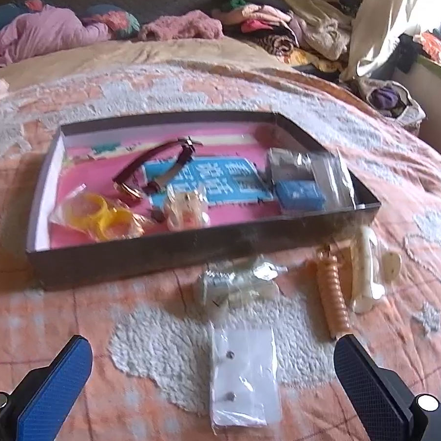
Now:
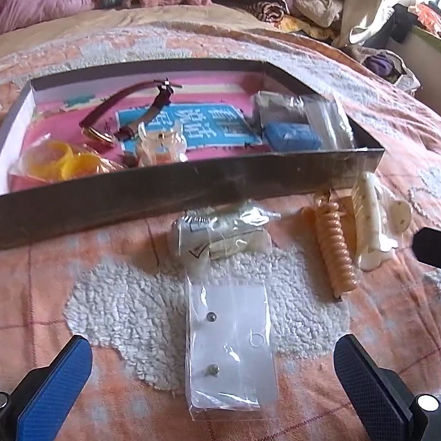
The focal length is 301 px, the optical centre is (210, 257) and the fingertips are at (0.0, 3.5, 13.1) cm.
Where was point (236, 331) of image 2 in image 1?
[250, 366]
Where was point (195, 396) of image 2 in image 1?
[216, 415]
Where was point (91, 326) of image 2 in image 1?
[132, 360]
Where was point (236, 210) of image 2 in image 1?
[250, 266]
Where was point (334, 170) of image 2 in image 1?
[335, 225]
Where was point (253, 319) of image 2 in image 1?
[263, 356]
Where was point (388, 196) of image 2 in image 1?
[382, 247]
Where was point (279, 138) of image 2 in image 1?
[288, 197]
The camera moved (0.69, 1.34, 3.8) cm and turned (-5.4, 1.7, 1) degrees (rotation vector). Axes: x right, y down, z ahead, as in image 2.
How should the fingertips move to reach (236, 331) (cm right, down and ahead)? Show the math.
Match in image 1: (250, 366)
Lens distortion: small
With the camera's turn undone = (250, 366) rotated by (5.4, -1.7, -1) degrees = (242, 334)
Parallax in x = 242 - 236 = 6 px, too small to triangulate
Depth by eye: about 14.3 cm
Right of the camera = (x - centre x) * depth / focal length = (236 - 210) * 14.3 / 301 = 1.2 cm
Down from the camera = (y - centre y) * depth / focal length = (331 - 257) * 14.3 / 301 = 3.5 cm
From the fingertips = (right, down, depth) - fingertips = (1.2, 3.5, 14.3) - (0.0, 3.5, 13.1) = (1.2, 0.0, 1.2) cm
Between the fingers? maybe
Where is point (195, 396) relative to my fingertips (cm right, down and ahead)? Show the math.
Match in image 1: (216, 415)
Lens distortion: too large to triangulate
Depth by eye: about 12.2 cm
Right of the camera: about -0.7 cm
Down from the camera: about 6.1 cm
From the fingertips = (right, down, depth) - fingertips = (-0.7, 6.1, 12.2) - (0.0, 3.5, 13.1) = (-0.7, 2.6, -0.9) cm
Between the fingers? no
